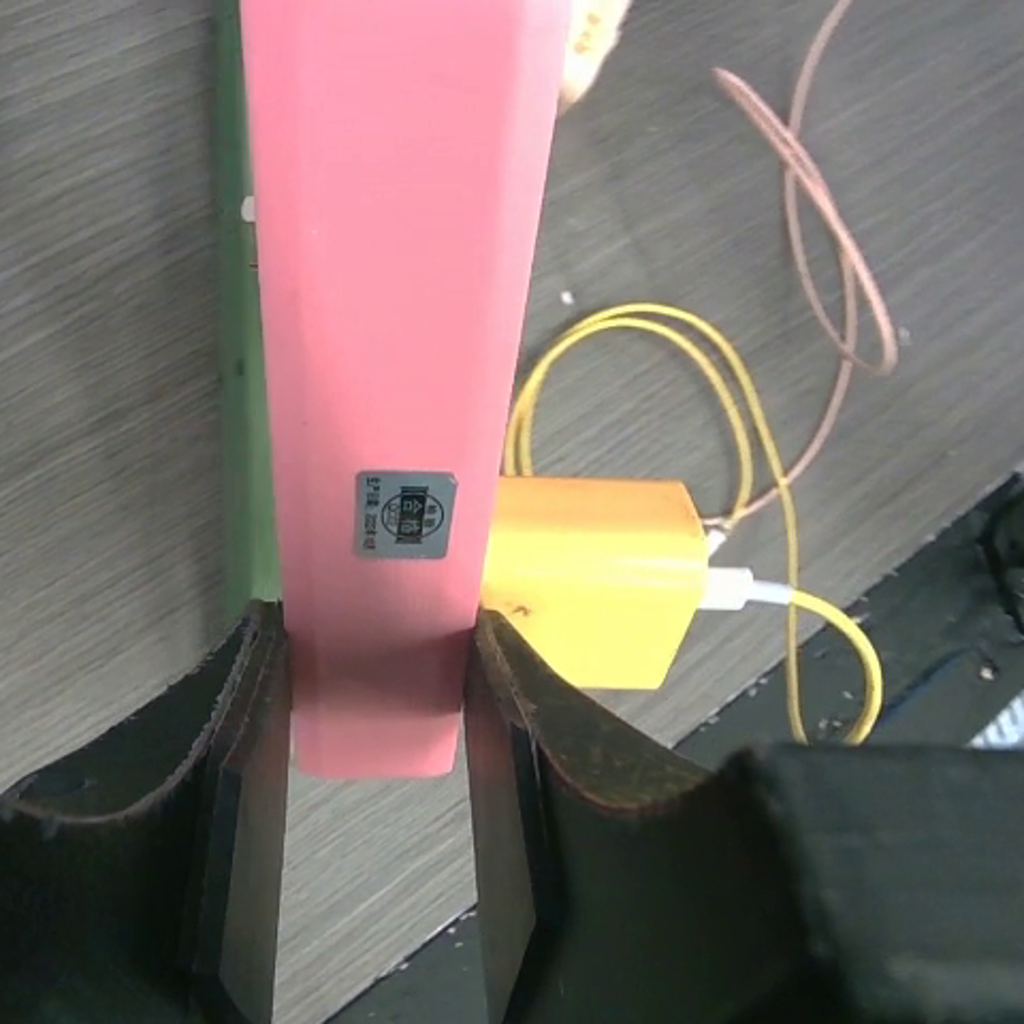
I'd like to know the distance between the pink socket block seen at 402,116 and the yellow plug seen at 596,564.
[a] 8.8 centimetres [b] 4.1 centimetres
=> a
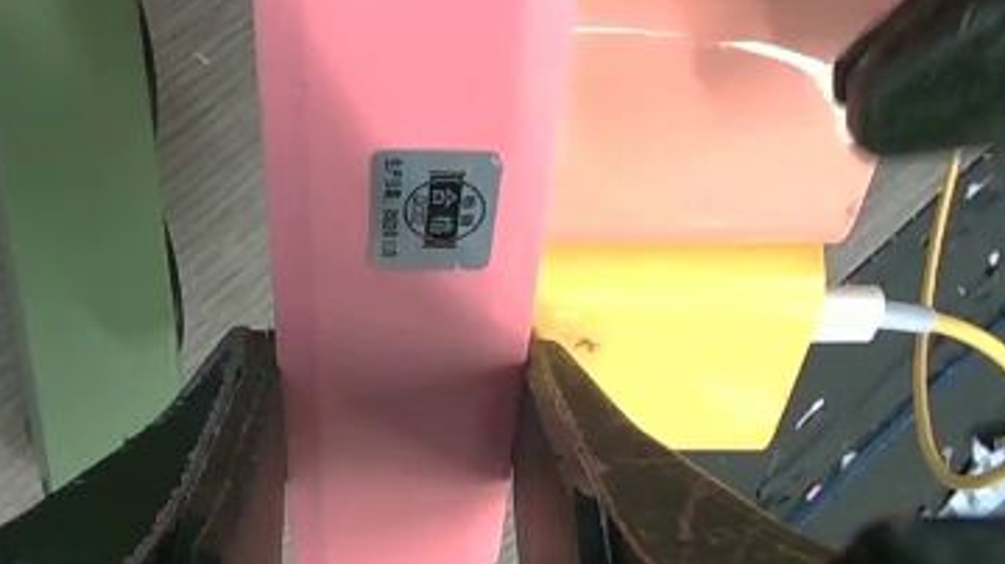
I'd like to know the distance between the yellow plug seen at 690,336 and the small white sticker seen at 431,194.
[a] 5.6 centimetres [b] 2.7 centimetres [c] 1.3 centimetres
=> a
